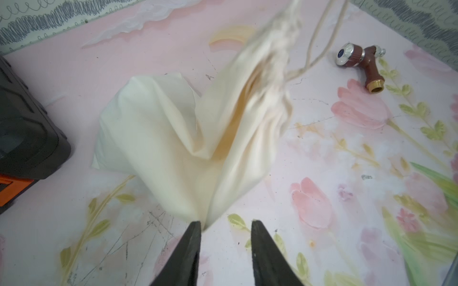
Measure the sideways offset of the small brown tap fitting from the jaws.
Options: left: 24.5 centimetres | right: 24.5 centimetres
right: 24.5 centimetres
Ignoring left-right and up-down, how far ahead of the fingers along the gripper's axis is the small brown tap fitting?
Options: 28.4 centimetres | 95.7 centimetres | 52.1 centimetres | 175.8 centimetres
28.4 centimetres
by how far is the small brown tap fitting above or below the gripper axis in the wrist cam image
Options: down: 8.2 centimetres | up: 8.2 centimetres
up: 8.2 centimetres
